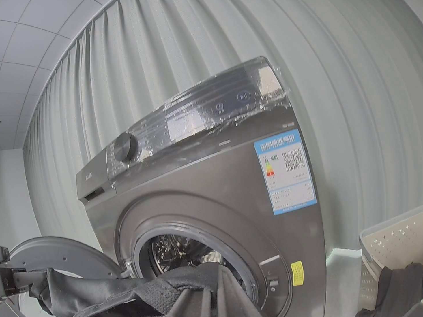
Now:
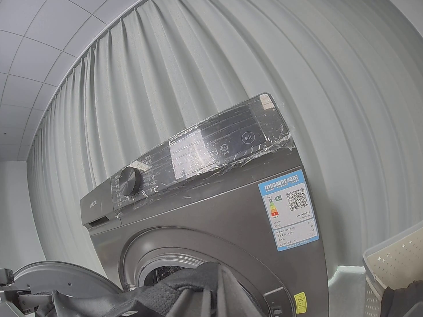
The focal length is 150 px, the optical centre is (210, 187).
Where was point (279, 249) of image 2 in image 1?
[275, 212]
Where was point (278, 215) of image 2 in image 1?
[274, 176]
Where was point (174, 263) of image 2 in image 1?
[170, 231]
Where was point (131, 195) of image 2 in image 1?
[126, 161]
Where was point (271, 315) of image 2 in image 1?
[267, 287]
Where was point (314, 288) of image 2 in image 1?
[311, 259]
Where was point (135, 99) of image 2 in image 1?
[131, 77]
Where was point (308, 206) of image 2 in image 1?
[305, 167]
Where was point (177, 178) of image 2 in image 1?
[172, 139]
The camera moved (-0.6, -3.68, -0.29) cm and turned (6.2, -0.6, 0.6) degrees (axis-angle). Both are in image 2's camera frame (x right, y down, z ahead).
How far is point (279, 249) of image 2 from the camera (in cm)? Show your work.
In image 1: (275, 212)
Lens distortion: too large to triangulate
Depth ≈ 21.3 cm
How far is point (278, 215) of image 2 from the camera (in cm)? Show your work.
In image 1: (274, 176)
Lens distortion: too large to triangulate
Depth ≈ 20.9 cm
